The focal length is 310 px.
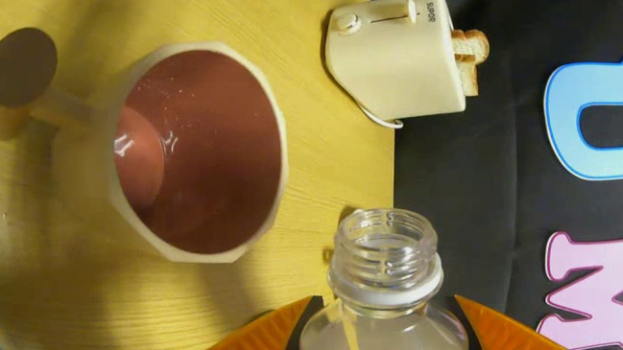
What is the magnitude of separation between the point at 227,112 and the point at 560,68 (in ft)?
2.348

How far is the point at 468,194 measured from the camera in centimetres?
56.5

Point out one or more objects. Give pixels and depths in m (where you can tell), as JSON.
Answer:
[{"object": "round brown coaster", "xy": [20, 67]}, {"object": "cream toaster", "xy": [395, 56], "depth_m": 0.325}, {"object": "white cup", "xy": [198, 151]}, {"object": "clear plastic bottle", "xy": [382, 336]}]

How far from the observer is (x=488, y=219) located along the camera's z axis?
0.539 metres

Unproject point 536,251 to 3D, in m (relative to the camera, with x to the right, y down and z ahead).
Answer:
(0.426, 0.179, 0.481)

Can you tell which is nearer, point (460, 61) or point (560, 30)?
point (460, 61)

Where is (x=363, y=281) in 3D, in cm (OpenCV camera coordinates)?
(1.4, 3.5, 8.6)

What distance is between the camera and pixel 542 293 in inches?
18.08

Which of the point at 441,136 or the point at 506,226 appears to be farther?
the point at 441,136

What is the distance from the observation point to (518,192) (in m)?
0.515

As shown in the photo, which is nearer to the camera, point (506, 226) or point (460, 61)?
point (460, 61)

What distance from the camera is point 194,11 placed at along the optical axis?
207mm

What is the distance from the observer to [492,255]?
524 mm

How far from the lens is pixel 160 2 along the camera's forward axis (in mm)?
177

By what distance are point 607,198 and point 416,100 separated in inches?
18.31

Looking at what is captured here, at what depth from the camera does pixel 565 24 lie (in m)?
0.490

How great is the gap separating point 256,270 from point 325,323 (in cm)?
16.5

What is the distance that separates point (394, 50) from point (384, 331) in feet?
1.075
